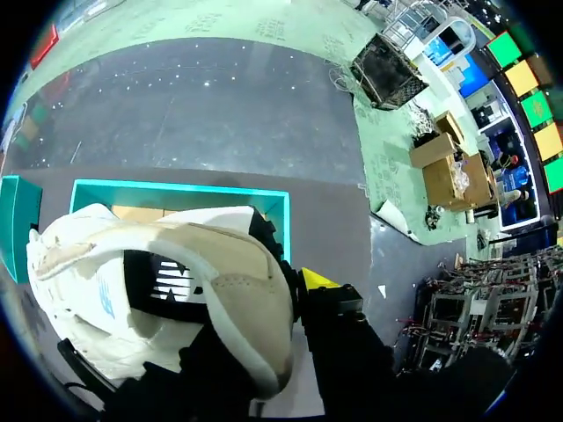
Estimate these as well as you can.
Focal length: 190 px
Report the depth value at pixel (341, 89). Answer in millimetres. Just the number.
1657
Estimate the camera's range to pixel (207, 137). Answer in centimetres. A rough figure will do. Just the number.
114
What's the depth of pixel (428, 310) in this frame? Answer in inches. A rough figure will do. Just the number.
55
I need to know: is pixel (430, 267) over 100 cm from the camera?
Yes
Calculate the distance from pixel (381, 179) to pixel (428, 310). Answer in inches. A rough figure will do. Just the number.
65
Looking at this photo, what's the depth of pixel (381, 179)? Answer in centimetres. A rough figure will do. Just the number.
153
